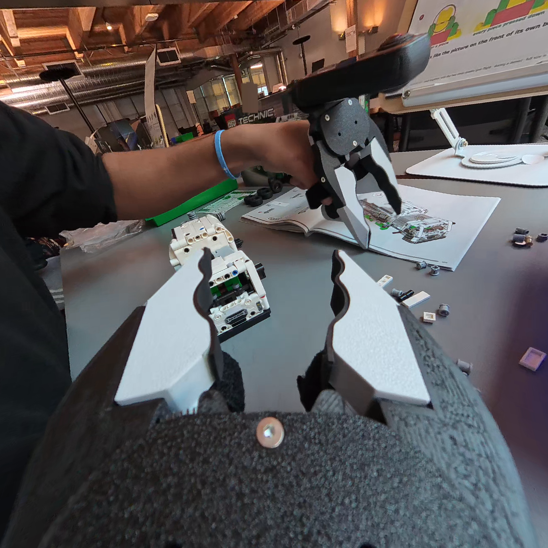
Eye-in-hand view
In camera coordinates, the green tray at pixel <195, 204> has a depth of 64.5 cm.
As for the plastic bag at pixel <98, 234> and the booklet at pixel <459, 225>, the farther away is the plastic bag.
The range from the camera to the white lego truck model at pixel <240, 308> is 22.7 cm.
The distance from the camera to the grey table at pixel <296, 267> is 30.3 cm.
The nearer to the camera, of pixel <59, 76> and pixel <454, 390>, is pixel <454, 390>.
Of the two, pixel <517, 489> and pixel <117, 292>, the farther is pixel <117, 292>.
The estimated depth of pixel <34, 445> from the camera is 18.4 cm.
